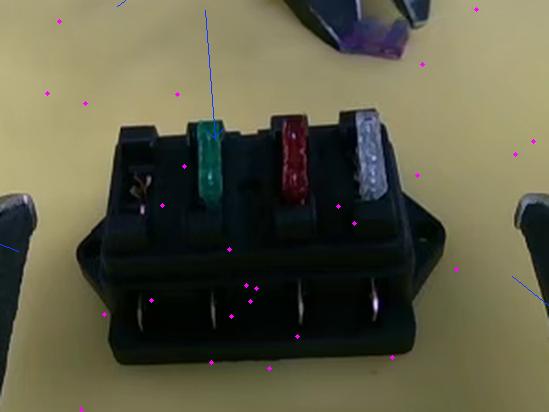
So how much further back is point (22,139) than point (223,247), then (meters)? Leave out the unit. 0.056
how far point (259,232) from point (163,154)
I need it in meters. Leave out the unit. 0.028
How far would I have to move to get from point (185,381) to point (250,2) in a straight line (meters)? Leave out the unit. 0.126
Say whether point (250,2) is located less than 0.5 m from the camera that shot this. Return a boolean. True
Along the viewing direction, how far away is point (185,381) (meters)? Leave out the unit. 0.153
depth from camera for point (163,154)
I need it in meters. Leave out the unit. 0.152
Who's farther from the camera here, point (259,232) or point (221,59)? point (221,59)
